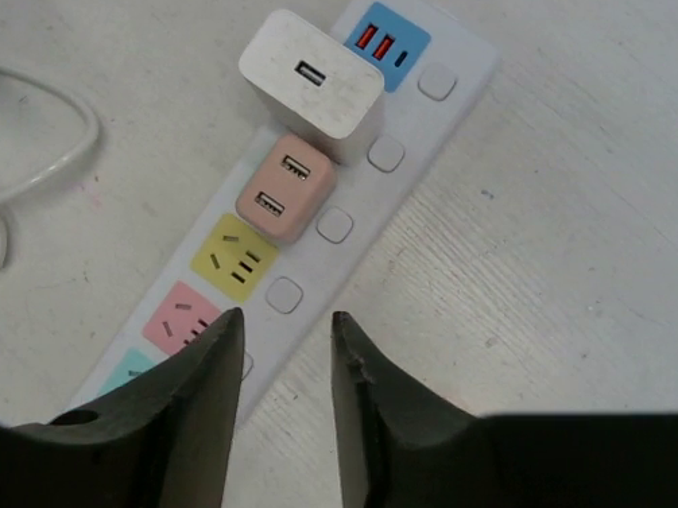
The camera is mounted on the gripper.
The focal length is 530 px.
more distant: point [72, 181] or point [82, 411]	point [72, 181]
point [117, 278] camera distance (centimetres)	29.3
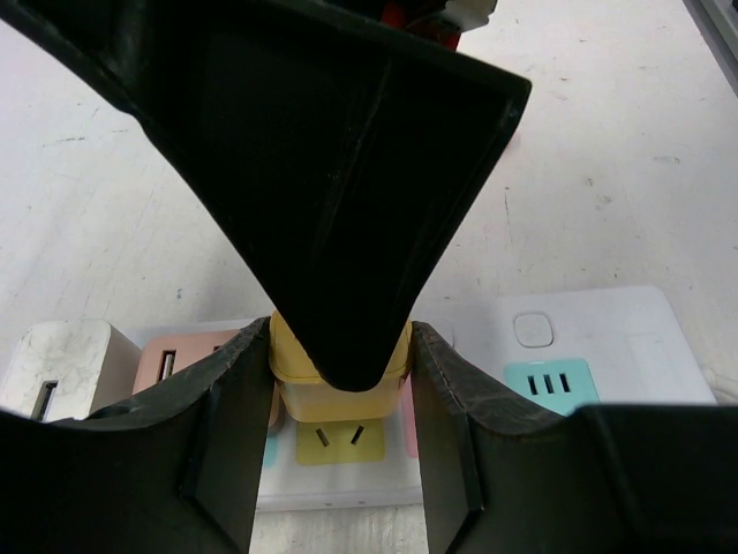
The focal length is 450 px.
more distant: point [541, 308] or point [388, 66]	point [541, 308]
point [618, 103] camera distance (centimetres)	30.5
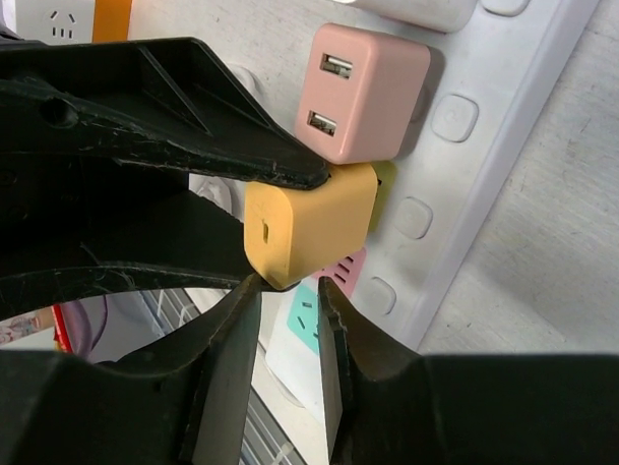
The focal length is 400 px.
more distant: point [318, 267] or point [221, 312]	point [318, 267]
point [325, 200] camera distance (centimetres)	13.3
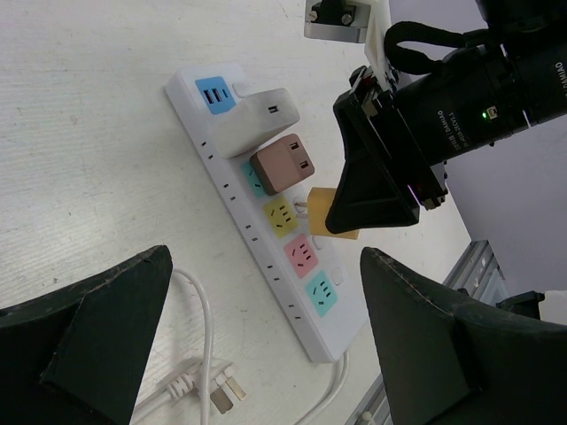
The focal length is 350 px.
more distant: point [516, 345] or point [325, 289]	point [325, 289]
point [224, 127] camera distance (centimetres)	28.1
